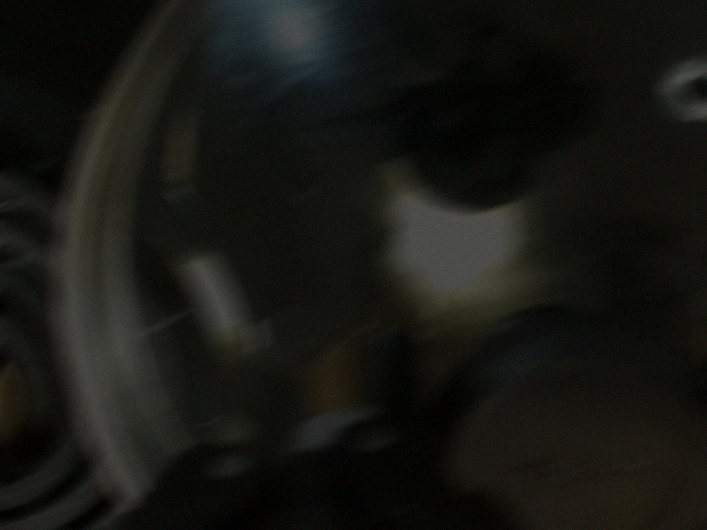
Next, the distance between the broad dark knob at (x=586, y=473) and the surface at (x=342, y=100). 10.9 centimetres
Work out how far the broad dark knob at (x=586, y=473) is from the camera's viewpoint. 15.4 centimetres
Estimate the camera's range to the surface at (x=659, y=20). 20.5 centimetres
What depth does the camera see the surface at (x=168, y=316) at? 22.6 centimetres
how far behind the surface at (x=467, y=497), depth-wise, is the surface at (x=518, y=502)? 5.4 centimetres
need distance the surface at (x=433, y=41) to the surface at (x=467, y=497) 13.8 centimetres
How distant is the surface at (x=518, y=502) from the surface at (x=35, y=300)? 15.3 centimetres
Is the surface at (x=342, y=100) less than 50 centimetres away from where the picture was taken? yep
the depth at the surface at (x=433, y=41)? 21.5 centimetres
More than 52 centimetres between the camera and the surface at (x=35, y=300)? nope
